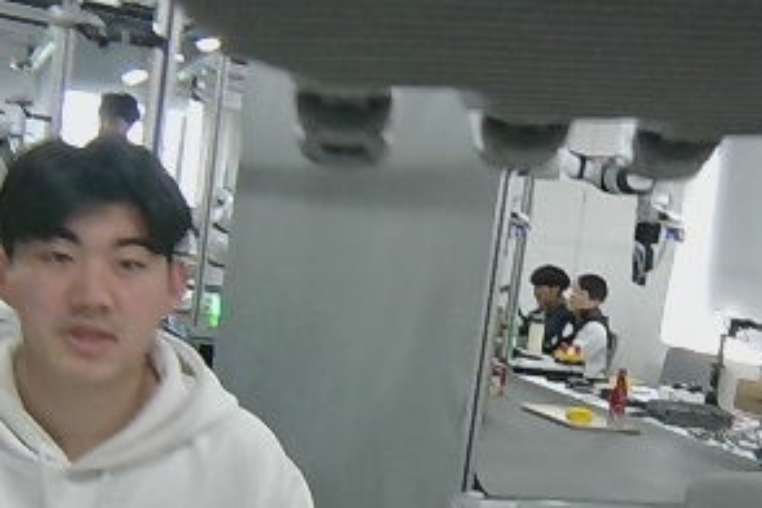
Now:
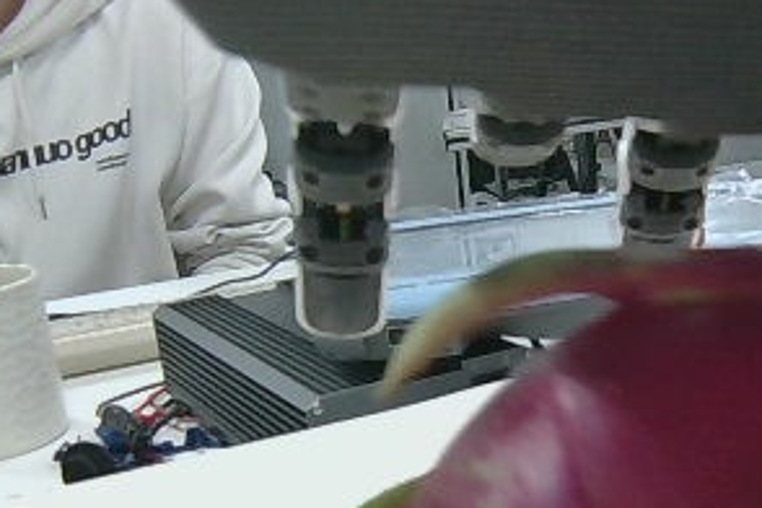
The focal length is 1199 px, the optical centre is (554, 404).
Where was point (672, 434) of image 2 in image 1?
out of view
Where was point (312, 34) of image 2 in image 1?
on the gripper
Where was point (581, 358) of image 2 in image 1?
out of view
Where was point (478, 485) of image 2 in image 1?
out of view
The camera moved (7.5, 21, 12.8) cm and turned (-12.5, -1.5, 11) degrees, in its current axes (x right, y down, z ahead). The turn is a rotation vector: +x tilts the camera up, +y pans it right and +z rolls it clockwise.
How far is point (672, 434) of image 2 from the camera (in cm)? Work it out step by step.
In image 1: out of view, so can't triangulate
Depth ≈ 11.2 cm
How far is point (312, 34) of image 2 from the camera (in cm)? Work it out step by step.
In image 1: it moves with the camera, so can't triangulate
Depth ≈ 9.4 cm
